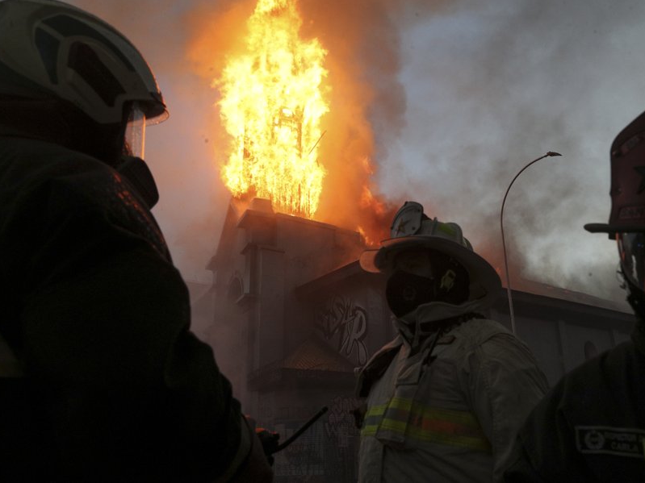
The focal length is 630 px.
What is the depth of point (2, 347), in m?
0.777
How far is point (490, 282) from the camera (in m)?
1.856
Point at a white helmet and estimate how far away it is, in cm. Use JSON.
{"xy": [67, 60], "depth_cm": 99.4}
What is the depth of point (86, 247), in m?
0.792
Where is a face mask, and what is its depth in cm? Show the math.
Location: (408, 292)
Edge pixels: (387, 297), (433, 285)
Size in the image = sqrt((433 - 387)^2 + (297 - 285)^2) = 48 px
Real size ≈ 13.5 cm
Depth = focal length * real size / size in the image = 630 * 13.5 / 48 = 177.2 cm
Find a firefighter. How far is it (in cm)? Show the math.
Location: (441, 361)
Edge pixels: (420, 204), (446, 480)
Size in the image = sqrt((446 - 420)^2 + (480 - 204)^2) = 277 px
Real size ≈ 66.8 cm
Depth = focal length * real size / size in the image = 630 * 66.8 / 277 = 151.9 cm
